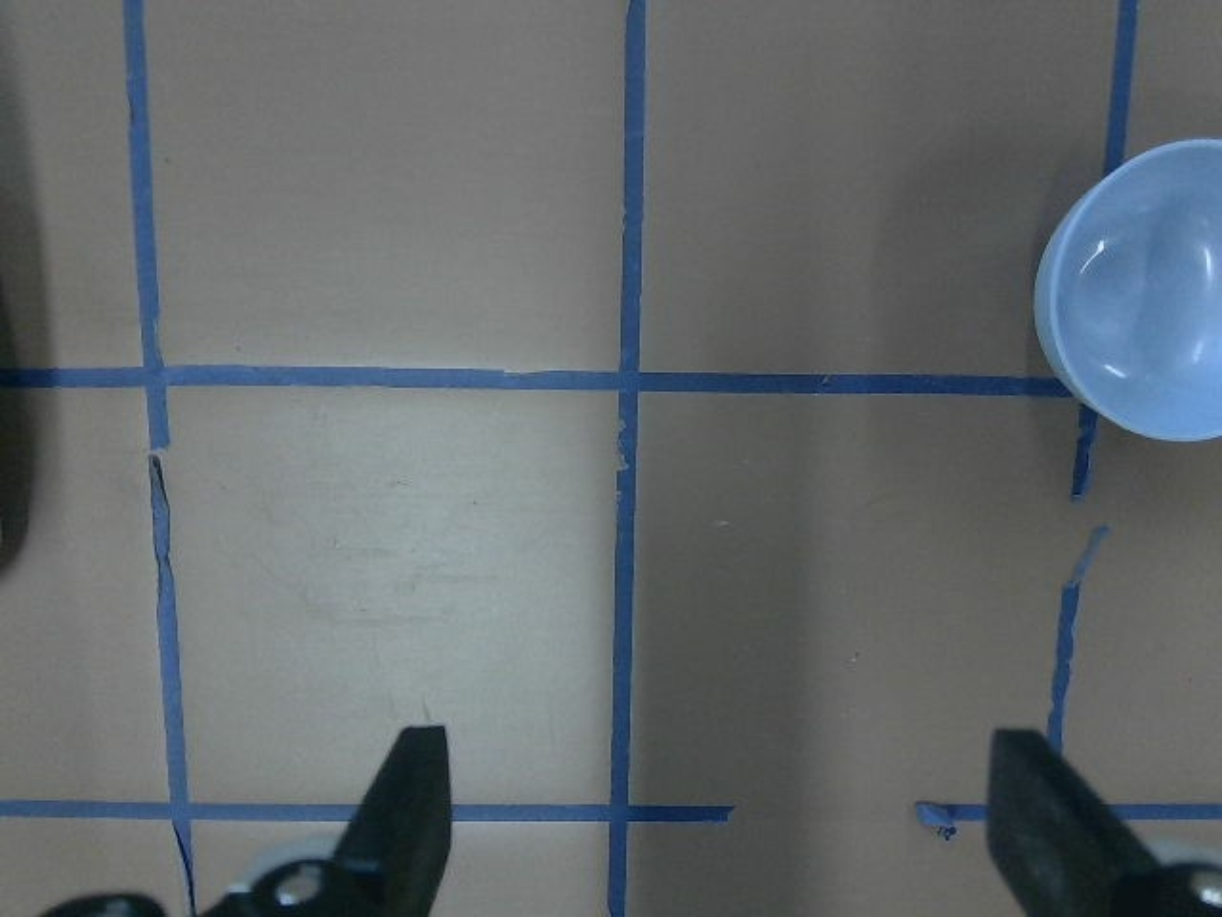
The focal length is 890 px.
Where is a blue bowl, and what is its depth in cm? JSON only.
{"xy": [1131, 266], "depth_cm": 44.7}
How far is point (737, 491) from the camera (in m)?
0.466
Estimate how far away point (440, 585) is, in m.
0.472
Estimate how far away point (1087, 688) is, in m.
0.487
